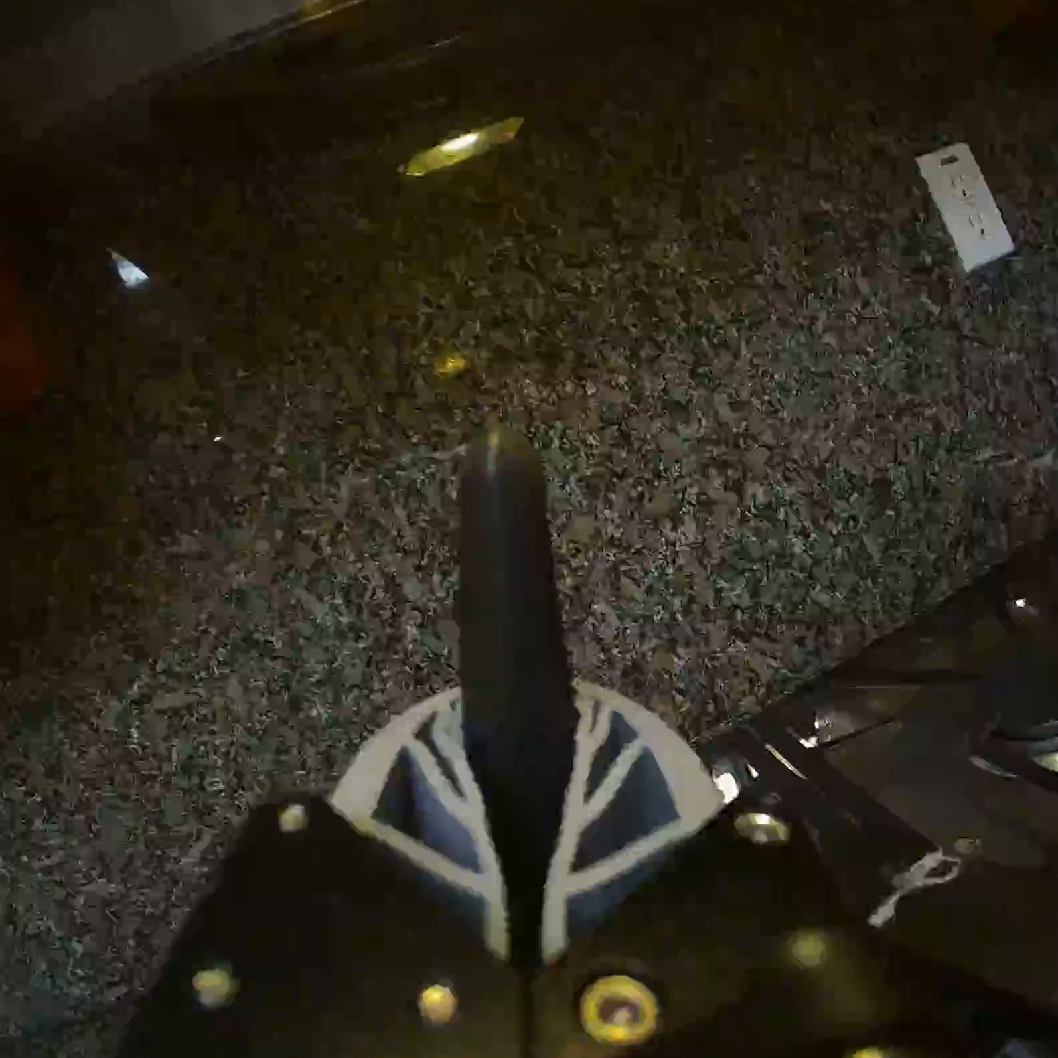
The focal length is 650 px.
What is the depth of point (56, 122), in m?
0.391
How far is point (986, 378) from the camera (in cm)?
54.4
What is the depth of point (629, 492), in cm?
50.1
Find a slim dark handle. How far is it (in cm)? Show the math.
Position in the image: (519, 714)
Opposite edges: (462, 701), (572, 693)
Span in the image = √((572 − 462)² + (701 − 693)²) = 110 px
True span ≈ 1.7 cm
Distance from the camera = focal length × true span / span in the image = 650 × 1.7 / 110 = 10.0 cm
